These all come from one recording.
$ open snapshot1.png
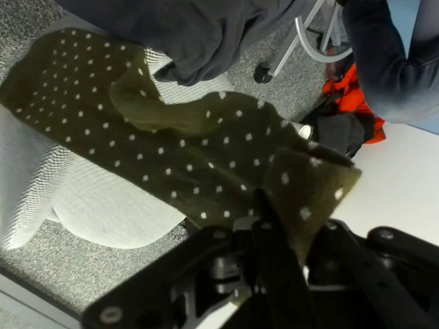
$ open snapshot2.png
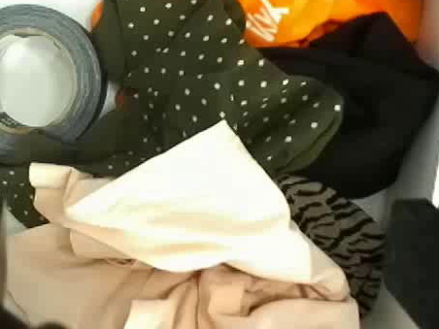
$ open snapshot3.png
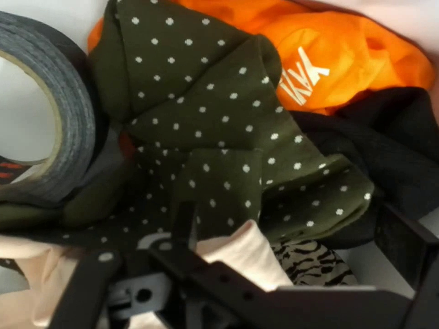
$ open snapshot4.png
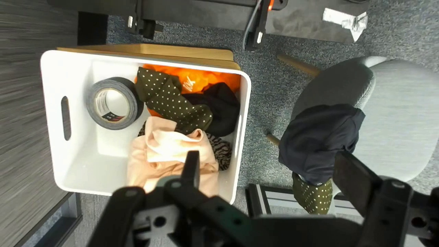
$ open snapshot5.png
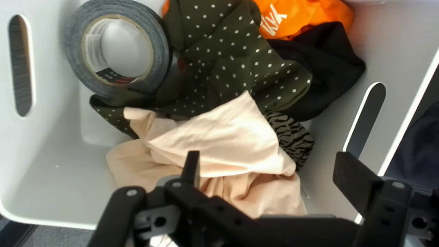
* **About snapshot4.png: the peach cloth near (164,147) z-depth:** 549 mm
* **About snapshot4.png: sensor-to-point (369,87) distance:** 511 mm
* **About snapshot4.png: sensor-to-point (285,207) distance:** 1501 mm
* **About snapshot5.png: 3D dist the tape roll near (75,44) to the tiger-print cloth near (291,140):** 307 mm
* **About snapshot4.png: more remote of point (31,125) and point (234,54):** point (234,54)
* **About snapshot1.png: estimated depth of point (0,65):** 853 mm
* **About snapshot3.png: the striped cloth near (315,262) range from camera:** 269 mm
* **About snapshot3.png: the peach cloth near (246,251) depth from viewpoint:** 166 mm
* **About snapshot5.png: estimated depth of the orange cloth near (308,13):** 290 mm
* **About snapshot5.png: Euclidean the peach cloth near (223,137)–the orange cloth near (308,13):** 173 mm
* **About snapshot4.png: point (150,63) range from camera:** 475 mm
